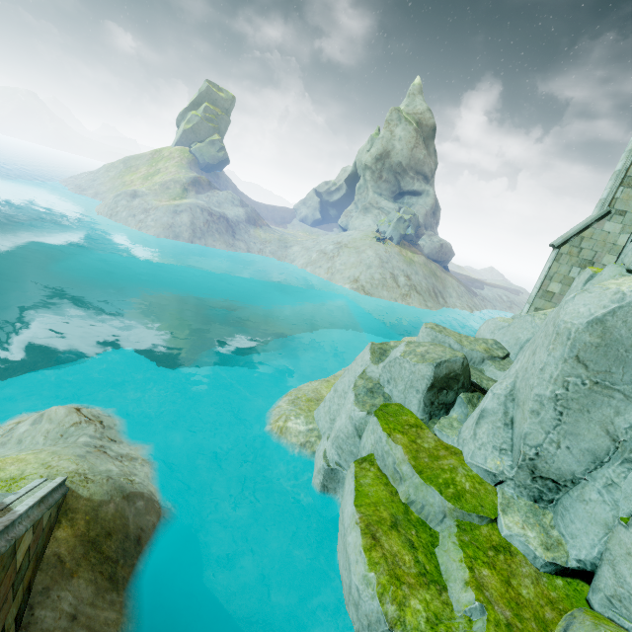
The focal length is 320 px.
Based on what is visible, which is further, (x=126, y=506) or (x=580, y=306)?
(x=126, y=506)

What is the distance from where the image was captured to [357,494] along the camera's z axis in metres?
6.83

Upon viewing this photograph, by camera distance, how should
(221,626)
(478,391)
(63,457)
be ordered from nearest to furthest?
1. (221,626)
2. (63,457)
3. (478,391)

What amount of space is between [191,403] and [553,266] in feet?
53.0

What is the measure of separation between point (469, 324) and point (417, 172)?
2876 centimetres

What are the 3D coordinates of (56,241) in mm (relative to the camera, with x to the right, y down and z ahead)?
(-30839, -8870, 37594)

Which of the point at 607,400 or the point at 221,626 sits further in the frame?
the point at 221,626

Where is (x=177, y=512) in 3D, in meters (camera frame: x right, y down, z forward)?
(-3.52, 4.97, 8.01)

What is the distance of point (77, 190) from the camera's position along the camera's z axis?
2152 inches

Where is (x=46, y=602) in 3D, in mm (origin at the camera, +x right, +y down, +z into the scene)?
(-4198, 4475, 4930)

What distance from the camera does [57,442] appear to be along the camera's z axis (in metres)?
8.21

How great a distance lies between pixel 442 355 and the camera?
29.6 ft

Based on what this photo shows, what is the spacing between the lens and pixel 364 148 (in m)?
60.8

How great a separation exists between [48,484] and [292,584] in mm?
5748

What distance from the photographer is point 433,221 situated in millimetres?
55219

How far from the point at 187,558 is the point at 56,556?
9.84 ft

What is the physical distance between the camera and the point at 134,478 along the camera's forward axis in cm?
776

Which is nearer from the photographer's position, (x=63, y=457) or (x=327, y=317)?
(x=63, y=457)

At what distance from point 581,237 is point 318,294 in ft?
92.1

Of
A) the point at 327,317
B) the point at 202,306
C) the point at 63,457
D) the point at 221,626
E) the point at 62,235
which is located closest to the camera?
the point at 221,626

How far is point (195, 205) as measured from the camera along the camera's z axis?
41.7m

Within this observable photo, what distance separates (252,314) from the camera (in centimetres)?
3372

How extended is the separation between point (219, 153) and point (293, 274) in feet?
118
